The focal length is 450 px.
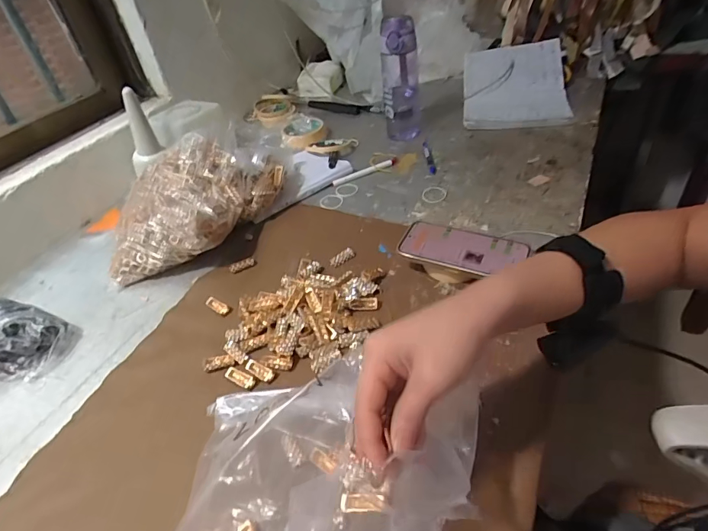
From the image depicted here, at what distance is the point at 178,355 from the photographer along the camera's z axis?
533 mm

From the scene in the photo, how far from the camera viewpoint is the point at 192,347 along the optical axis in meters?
0.539

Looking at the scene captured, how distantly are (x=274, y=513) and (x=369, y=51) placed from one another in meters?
1.076

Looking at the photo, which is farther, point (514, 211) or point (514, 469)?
point (514, 211)

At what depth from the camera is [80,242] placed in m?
0.740

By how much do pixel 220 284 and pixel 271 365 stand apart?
0.180 meters

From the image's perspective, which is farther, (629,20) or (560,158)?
(629,20)

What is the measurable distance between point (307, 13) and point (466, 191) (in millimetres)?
698

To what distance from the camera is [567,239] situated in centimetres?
37.2

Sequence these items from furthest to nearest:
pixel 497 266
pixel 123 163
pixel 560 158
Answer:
pixel 123 163 → pixel 560 158 → pixel 497 266

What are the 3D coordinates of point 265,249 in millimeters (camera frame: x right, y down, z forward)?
(-134, -25, 673)

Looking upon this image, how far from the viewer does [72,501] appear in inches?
16.24

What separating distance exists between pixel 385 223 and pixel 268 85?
694 mm

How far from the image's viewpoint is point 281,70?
117.5 centimetres

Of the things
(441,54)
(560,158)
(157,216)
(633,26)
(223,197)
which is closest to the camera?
(157,216)

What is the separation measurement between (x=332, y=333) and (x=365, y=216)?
0.260m

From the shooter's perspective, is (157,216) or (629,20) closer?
(157,216)

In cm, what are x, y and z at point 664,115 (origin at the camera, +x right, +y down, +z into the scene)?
(90.0, -43.5, 129.5)

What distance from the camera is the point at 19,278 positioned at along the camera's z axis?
0.708 m

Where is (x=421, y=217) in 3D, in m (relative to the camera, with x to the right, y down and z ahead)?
(0.106, -0.076, 0.698)

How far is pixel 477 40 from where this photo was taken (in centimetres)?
116.8

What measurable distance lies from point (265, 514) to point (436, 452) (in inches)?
6.29

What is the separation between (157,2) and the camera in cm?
99.4
